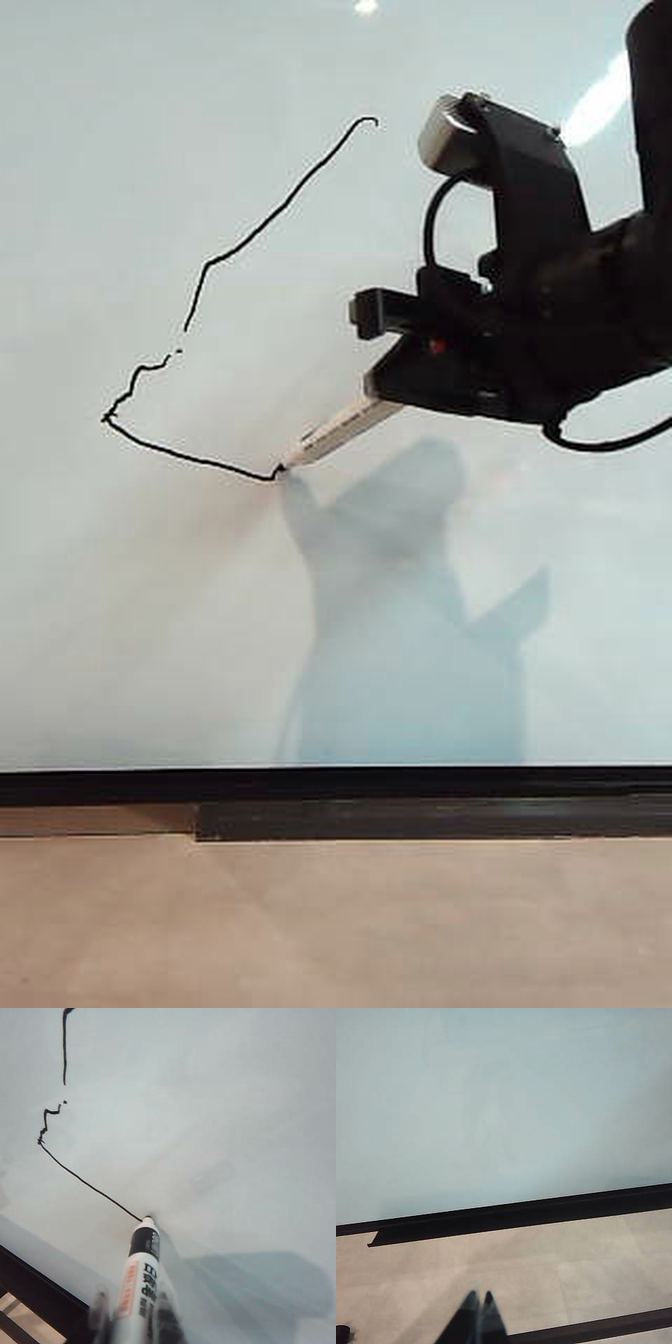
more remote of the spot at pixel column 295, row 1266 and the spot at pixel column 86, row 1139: the spot at pixel column 86, row 1139
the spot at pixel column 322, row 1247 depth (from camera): 14.0 cm
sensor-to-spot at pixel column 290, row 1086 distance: 11.3 cm
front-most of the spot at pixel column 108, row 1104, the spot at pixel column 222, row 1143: the spot at pixel column 222, row 1143
